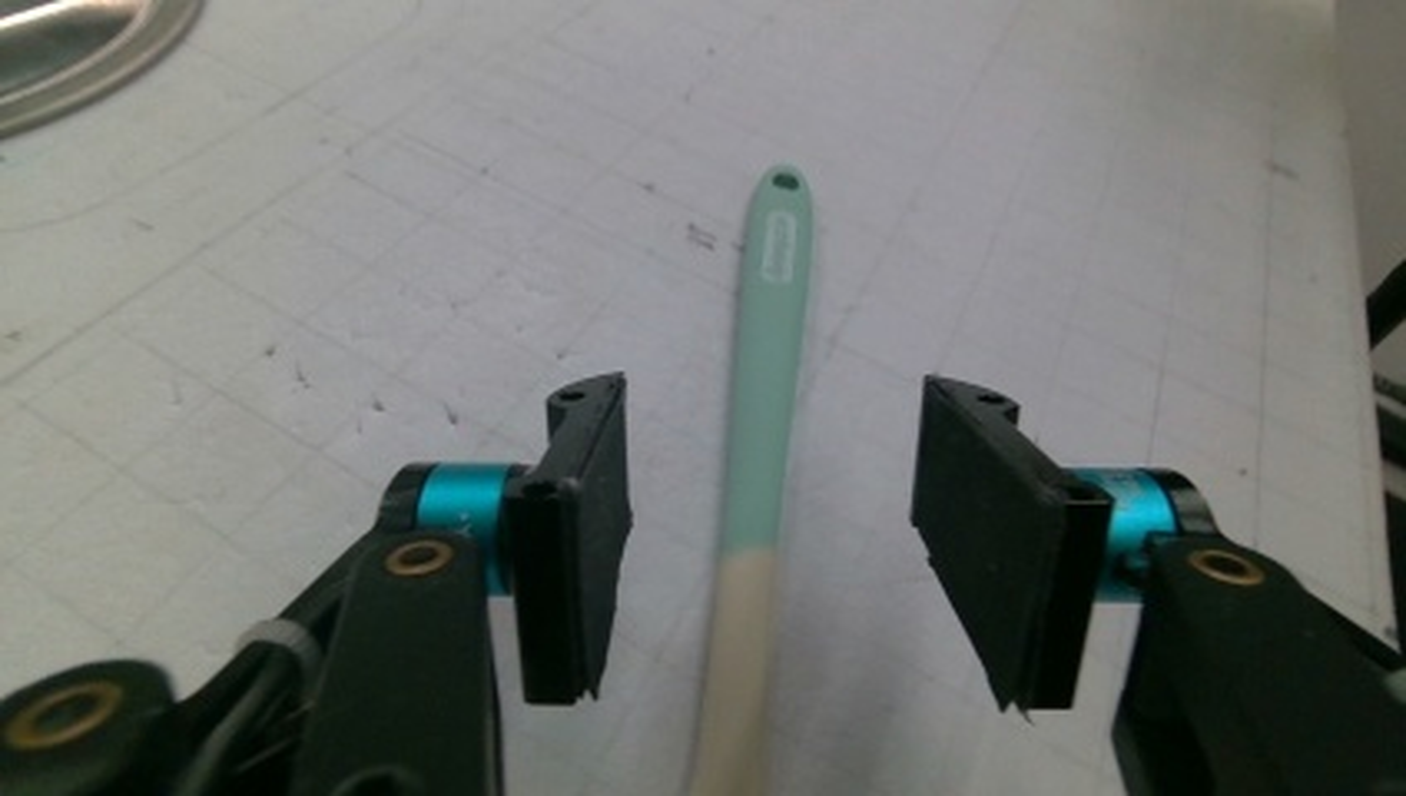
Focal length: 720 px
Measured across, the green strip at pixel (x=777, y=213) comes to 13mm.
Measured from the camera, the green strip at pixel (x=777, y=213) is 174mm away.
